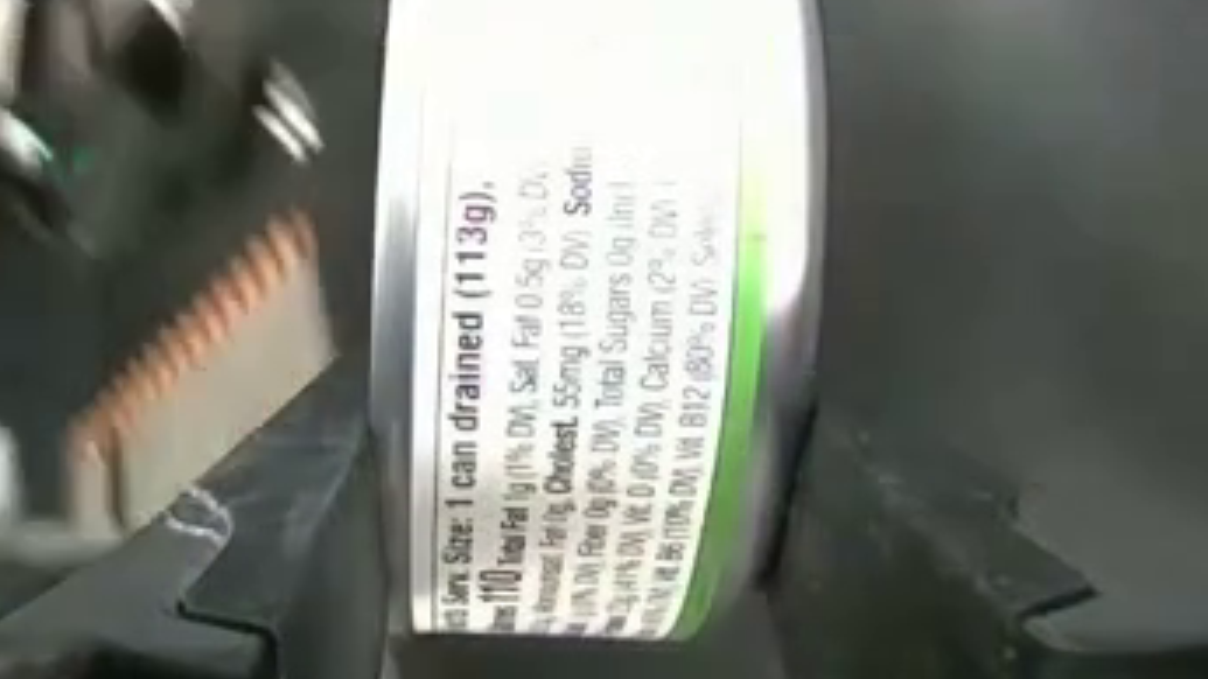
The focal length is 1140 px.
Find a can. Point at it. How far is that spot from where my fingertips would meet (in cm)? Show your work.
Where the fingertips would meet: pixel (592, 406), depth ≈ 10.9 cm
Can: pixel (600, 134), depth ≈ 8.3 cm
Ahead = object depth − fingertip depth = 8.3 − 10.9 = -2.6 cm
Right of the fingertips ≈ -0.2 cm
Down from the fingertips ≈ -2.4 cm
Total distance = √(ahead² + right² + down²) = √((-2.6)² + (-0.2)² + (-2.4)²) = 3.5 cm
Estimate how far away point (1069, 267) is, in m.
0.276
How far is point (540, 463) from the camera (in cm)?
8.7
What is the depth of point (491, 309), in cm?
8.3
